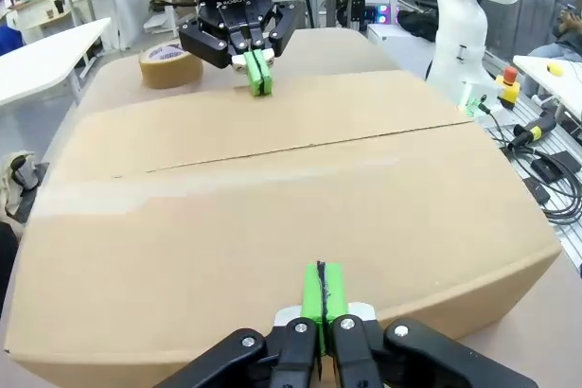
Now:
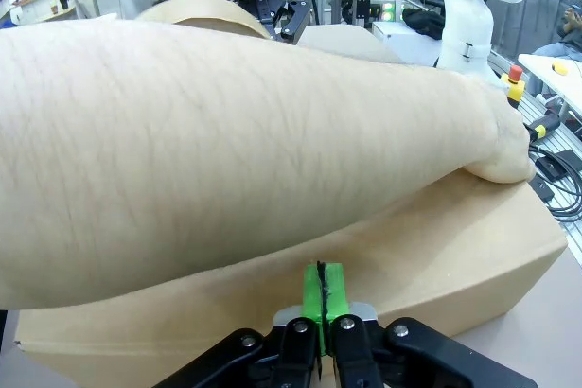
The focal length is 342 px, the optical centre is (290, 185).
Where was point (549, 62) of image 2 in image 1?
[544, 63]
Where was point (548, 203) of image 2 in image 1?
[544, 206]
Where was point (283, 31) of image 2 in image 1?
[271, 35]
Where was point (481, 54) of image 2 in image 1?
[475, 56]
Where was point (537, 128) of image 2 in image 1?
[532, 129]
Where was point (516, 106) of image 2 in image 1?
[511, 108]
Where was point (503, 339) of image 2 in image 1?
[497, 345]
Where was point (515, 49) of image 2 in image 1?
[511, 50]
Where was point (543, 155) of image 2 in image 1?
[539, 157]
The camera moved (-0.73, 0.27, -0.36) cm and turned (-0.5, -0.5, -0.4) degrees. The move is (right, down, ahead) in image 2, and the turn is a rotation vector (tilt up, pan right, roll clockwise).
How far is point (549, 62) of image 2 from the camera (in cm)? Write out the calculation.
Same point in image 1: (544, 63)
Lens distortion: too large to triangulate
Depth ≈ 84.1 cm
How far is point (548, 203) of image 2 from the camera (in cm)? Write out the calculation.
Same point in image 1: (544, 206)
Lens distortion: too large to triangulate
Depth ≈ 51.8 cm
